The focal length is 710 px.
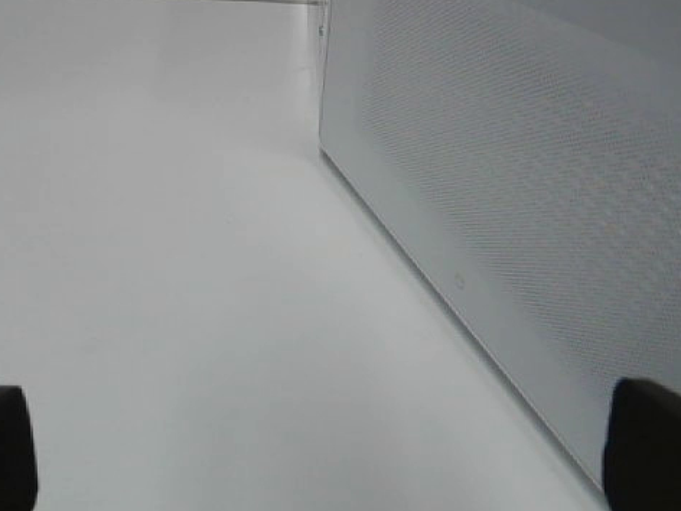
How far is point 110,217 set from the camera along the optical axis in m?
0.474

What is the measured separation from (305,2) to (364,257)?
1.032 ft

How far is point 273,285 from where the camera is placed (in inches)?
17.44

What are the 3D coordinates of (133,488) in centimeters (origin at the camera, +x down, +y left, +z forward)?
(11.5, 10.3, 35.4)

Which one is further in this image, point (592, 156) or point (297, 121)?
point (297, 121)

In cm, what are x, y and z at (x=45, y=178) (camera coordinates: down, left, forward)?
(-5.4, 20.6, 49.5)

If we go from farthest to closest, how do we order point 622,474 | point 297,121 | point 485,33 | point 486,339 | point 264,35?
point 264,35 → point 297,121 → point 486,339 → point 485,33 → point 622,474

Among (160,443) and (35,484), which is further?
(160,443)

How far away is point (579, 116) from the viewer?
29.8cm

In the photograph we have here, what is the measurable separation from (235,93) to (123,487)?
0.327 m

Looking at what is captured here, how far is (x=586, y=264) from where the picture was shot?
1.060ft

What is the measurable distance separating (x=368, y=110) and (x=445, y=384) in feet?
0.582

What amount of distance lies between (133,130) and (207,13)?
16.9 cm

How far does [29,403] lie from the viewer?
0.381 m

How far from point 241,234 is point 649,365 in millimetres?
262

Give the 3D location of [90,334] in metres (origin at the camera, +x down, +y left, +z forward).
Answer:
(0.046, 0.145, 0.412)

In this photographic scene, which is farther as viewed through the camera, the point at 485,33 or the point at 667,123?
the point at 485,33

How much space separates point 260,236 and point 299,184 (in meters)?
0.056

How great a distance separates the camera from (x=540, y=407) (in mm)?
391

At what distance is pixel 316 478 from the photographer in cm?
36.3

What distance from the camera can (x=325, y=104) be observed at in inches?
19.65

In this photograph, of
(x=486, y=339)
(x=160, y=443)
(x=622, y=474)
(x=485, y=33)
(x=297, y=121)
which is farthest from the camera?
(x=297, y=121)

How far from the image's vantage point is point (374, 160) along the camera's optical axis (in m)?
0.465
